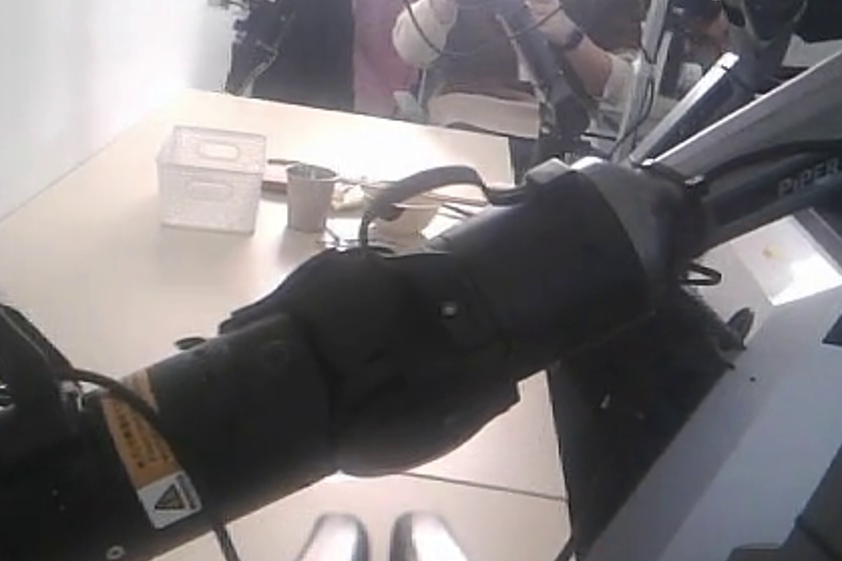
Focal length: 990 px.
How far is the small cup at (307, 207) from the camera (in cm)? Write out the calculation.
Real size ≈ 8.9 cm
Opposite edges: (304, 233), (313, 165)
Size in the image = √((313 − 304)² + (233 − 165)²) = 69 px
Distance = focal length × real size / size in the image = 990 × 8.9 / 69 = 127.7 cm
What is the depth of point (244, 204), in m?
1.241
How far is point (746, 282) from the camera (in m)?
1.256
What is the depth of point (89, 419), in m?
0.335
